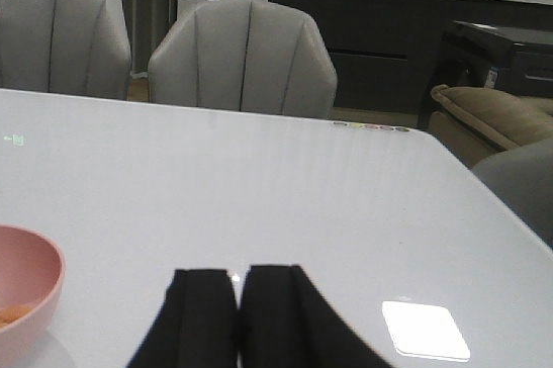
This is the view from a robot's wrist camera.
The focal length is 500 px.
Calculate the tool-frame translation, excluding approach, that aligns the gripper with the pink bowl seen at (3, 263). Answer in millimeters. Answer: Left: 174 mm, down: 130 mm
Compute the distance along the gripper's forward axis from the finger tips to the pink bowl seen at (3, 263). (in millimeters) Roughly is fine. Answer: Around 231 mm
